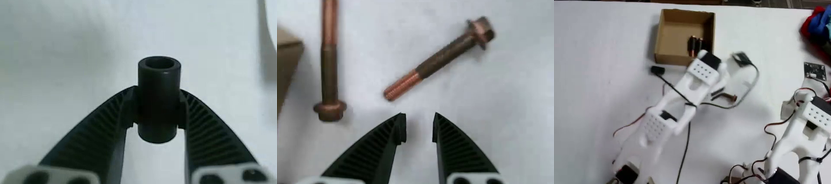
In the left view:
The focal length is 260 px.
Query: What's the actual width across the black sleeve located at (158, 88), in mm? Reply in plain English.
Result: Close to 22 mm.
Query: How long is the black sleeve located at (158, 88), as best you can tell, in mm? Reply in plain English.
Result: It's 44 mm long.
